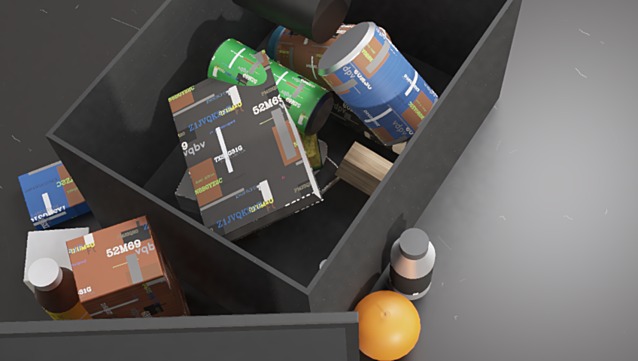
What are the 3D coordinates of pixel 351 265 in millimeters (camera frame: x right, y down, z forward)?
(31, 80, 874)

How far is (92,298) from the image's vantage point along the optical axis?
81.9cm

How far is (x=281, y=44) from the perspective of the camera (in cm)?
102.1

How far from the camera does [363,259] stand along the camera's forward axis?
0.909m

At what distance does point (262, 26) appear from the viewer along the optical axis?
1.158 m

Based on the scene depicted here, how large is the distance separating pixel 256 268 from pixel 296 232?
0.785ft

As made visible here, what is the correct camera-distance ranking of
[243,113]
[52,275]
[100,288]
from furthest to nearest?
[243,113]
[52,275]
[100,288]

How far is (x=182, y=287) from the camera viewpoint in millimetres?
1031

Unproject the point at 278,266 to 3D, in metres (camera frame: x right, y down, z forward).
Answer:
(-0.045, 0.097, 1.034)

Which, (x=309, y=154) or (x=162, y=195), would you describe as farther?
(x=162, y=195)

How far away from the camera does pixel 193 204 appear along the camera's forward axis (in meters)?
1.045

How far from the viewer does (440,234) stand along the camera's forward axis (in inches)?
41.19

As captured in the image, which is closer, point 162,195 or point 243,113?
point 243,113

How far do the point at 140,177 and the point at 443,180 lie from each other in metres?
0.353

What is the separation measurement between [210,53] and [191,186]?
0.158 m

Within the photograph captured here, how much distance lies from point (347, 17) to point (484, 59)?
0.277 metres

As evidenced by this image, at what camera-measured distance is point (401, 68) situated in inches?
35.46

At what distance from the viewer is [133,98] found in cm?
97.0

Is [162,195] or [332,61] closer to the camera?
[332,61]

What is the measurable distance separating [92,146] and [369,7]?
386mm

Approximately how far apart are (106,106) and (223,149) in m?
0.125

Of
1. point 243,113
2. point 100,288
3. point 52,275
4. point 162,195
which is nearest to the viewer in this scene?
point 100,288

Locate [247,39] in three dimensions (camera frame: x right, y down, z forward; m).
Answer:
(-0.089, -0.174, 1.137)
